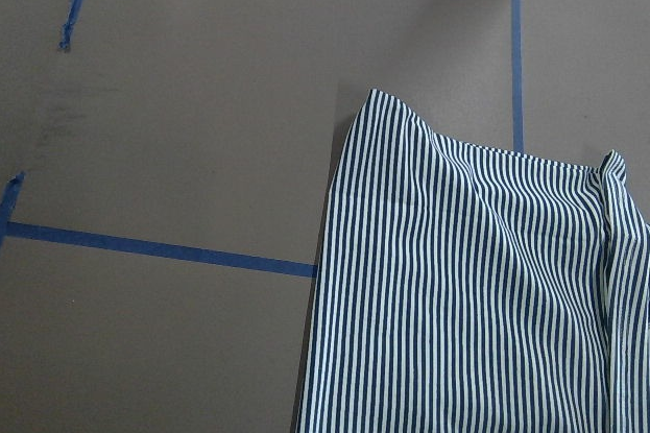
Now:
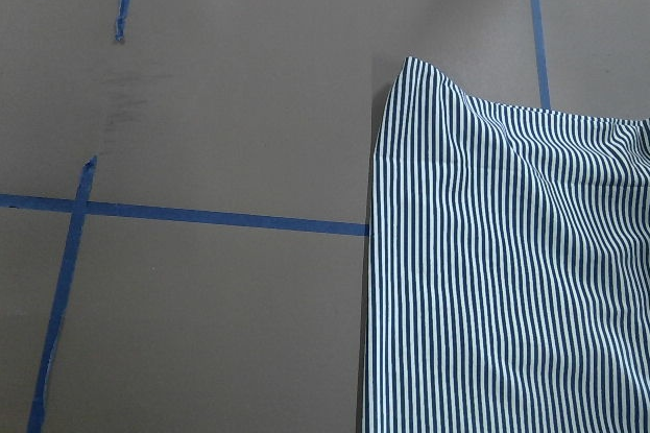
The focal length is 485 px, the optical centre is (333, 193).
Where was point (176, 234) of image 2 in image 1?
[103, 264]
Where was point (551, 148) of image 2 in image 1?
[519, 195]
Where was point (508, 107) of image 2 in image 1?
[478, 148]
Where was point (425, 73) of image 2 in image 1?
[390, 107]
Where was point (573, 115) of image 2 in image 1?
[545, 160]
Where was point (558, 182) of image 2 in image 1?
[524, 232]
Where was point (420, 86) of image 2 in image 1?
[385, 120]
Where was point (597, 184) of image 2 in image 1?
[565, 236]
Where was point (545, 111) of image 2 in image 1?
[516, 154]
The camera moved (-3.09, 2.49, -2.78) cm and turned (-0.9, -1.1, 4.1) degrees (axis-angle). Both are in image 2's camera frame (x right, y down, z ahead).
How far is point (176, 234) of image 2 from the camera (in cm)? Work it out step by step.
Match in image 1: (103, 264)
Lens distortion: small
Corrected for the turn = (103, 264) rotated by (0.9, 1.1, -4.1) degrees = (120, 271)
Parallax in x = 120 - 176 = -56 px
Pixels from centre = 120 - 333 = -213 px
Depth = (focal length * move right - pixels from centre * move ahead) / parallax = (485 * (-3.09) - (-213) * (-2.78)) / (-56) = (-1498.65 - 592.14) / (-56) = -2090.79 / (-56) = 37.3 cm
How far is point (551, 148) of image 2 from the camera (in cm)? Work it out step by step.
Match in image 1: (519, 195)
Lens distortion: small
Corrected for the turn = (519, 195) rotated by (0.9, 1.1, -4.1) degrees = (529, 174)
Parallax in y = 174 - 148 = 26 px
Pixels from centre = 174 - 193 = -19 px
Depth = (focal length * move down - pixels from centre * move ahead) / parallax = (485 * 2.49 - (-19) * (-2.78)) / 26 = (1207.65 - 52.82) / 26 = 1154.83 / 26 = 44.4 cm
